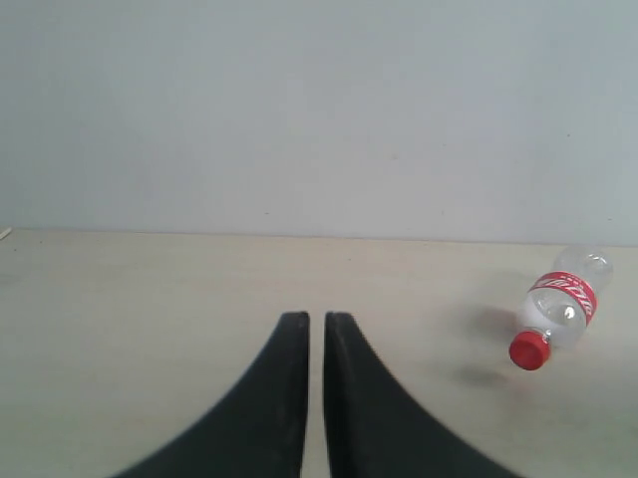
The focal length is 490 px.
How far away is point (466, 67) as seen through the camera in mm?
591

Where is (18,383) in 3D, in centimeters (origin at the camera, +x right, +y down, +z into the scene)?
(-25.3, 14.1, 41.9)

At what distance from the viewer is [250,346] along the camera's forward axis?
18.85 inches

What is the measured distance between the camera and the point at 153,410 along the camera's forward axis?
399 mm

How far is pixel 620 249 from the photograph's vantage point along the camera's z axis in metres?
0.72

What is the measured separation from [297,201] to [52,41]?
0.35m

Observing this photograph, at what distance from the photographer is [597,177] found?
0.67 m

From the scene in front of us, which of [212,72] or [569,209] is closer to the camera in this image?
[212,72]

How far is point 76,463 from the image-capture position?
0.35m

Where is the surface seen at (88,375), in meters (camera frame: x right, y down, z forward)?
(-0.200, 0.139, 0.432)

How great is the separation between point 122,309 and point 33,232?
0.857ft

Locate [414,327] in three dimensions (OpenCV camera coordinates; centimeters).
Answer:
(10.2, 11.6, 51.8)

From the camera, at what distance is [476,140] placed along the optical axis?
0.64m

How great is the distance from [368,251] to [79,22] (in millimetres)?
449

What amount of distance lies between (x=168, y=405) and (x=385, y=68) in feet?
1.42

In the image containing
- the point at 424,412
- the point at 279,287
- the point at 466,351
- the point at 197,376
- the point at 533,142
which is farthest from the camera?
the point at 533,142

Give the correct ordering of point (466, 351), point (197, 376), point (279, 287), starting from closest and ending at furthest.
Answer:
point (197, 376), point (466, 351), point (279, 287)

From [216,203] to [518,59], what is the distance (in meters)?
0.42

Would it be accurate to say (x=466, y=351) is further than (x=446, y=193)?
No

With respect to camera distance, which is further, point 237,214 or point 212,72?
point 237,214

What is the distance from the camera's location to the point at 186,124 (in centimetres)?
62.3

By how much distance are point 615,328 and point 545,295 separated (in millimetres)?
124

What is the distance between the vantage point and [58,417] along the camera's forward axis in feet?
1.27
